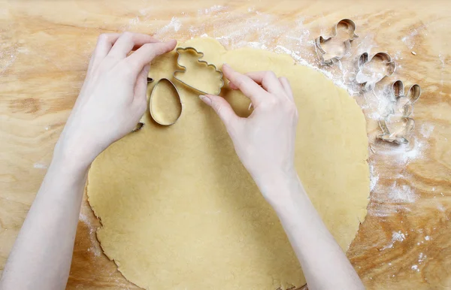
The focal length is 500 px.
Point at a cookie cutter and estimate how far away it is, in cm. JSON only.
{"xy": [404, 113], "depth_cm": 57.4}
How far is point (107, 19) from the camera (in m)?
0.569
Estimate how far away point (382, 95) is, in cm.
57.9
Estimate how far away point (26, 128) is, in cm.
55.5
